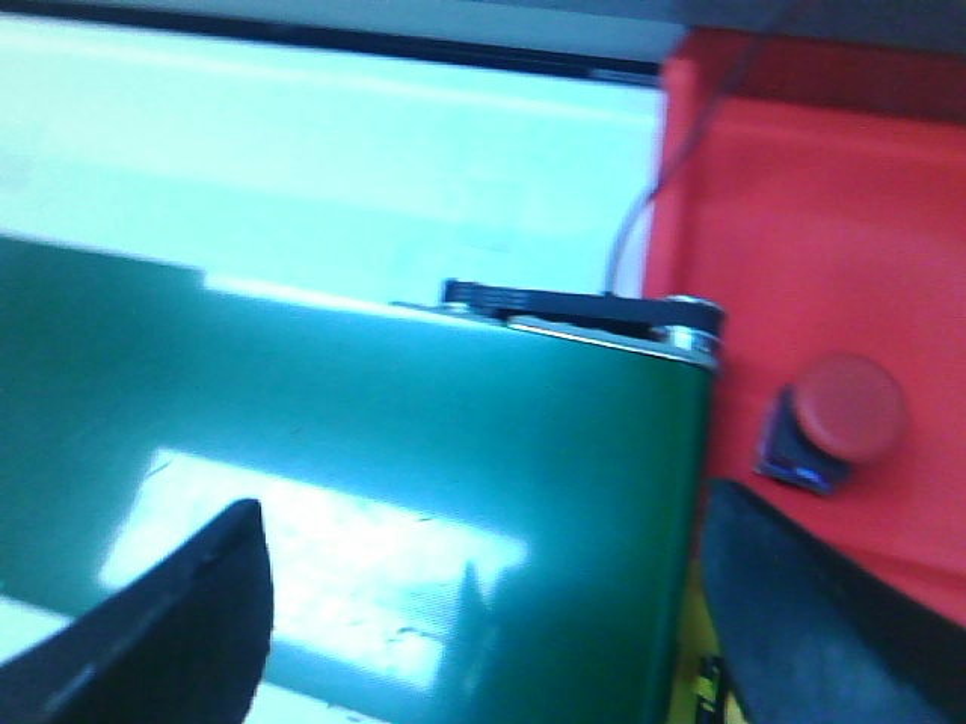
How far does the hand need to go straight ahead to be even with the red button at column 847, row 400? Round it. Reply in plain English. The approach depth from the fingertips to the red button at column 847, row 400 is about 14 centimetres.
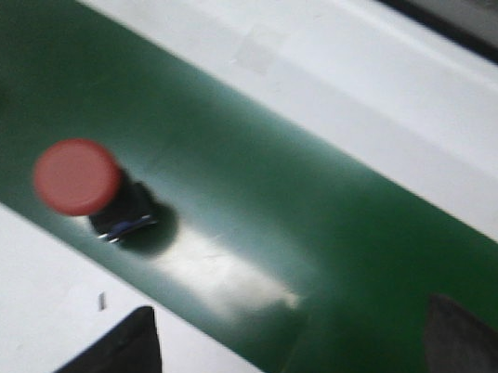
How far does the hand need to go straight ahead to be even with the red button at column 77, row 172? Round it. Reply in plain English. The approach depth from the fingertips to the red button at column 77, row 172 is about 7 centimetres.
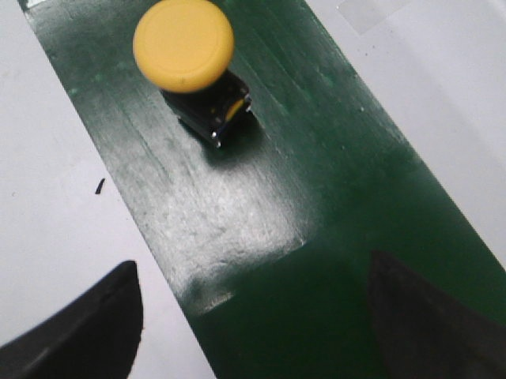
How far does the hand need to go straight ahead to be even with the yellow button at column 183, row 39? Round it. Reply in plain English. The approach depth from the fingertips to the yellow button at column 183, row 39 is about 6 centimetres.
